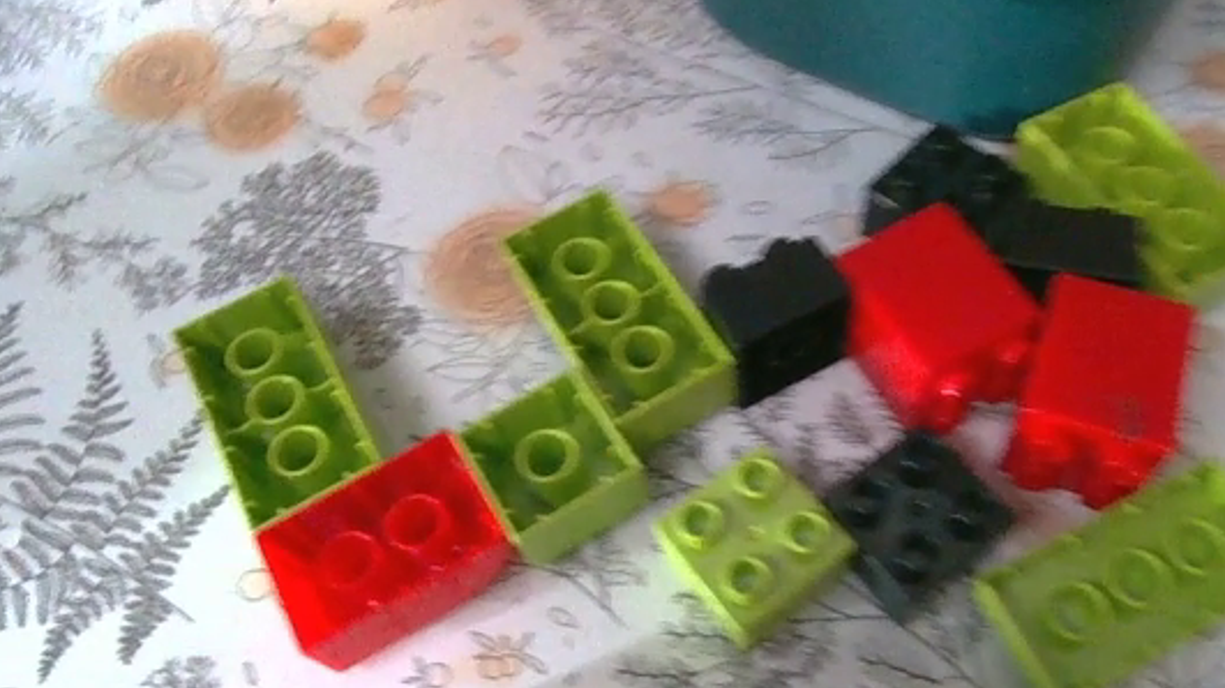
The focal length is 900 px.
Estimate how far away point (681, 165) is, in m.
0.267
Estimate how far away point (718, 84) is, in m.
0.281
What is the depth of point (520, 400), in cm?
20.7
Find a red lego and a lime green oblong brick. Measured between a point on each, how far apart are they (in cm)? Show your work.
Red lego: pixel (944, 322), depth ≈ 20.3 cm
Lime green oblong brick: pixel (1180, 555), depth ≈ 19.8 cm
Offset in the image plane ≈ 7.3 cm
Depth offset = 20.3 - 19.8 = 0.5 cm
Total distance = sqrt(offset in the image plane^2 + depth offset^2) = sqrt(7.3^2 + 0.5^2) = 7.3 cm
